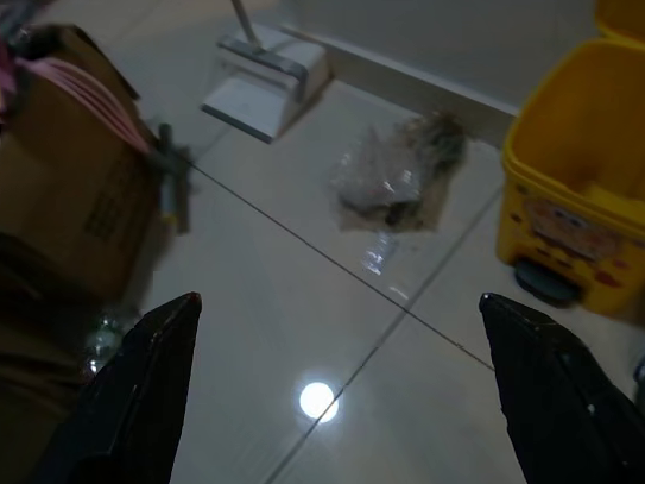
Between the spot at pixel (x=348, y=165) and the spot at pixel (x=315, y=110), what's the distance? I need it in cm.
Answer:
29.5 centimeters
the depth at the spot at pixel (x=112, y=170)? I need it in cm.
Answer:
88.4 centimeters
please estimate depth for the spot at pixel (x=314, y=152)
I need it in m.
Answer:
1.031 meters
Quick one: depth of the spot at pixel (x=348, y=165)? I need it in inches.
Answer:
33.7 inches
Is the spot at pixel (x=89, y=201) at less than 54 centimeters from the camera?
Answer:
Nope
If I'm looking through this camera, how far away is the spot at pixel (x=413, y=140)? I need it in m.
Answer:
0.888 meters
